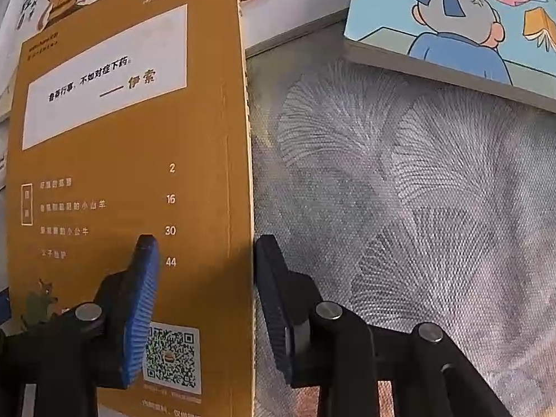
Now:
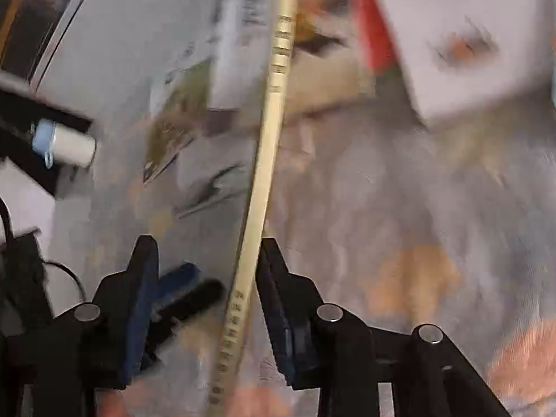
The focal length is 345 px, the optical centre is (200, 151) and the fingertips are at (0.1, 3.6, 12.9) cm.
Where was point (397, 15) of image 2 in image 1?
out of view
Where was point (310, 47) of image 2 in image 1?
[66, 19]
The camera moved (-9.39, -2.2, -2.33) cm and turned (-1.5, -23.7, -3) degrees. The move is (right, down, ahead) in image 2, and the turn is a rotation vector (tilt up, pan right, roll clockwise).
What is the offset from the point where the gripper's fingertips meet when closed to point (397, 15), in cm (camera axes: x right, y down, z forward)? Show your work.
In image 1: out of view, so can't triangulate
Depth: about 23.4 cm
Right of the camera: about 16.2 cm
Down from the camera: about -11.2 cm
From the fingertips = (right, down, depth) - fingertips = (16.2, -11.2, 23.4) - (0.1, 3.6, 12.9) = (16.1, -14.8, 10.5) cm
Between the fingers? no
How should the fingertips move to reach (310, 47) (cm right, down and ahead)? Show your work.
In image 1: (66, 19)
Lens distortion: too large to triangulate
Depth: about 29.2 cm
Right of the camera: about 10.0 cm
Down from the camera: about -9.5 cm
From the fingertips = (right, down, depth) - fingertips = (10.0, -9.5, 29.2) - (0.1, 3.6, 12.9) = (9.9, -13.1, 16.3) cm
Between the fingers? no
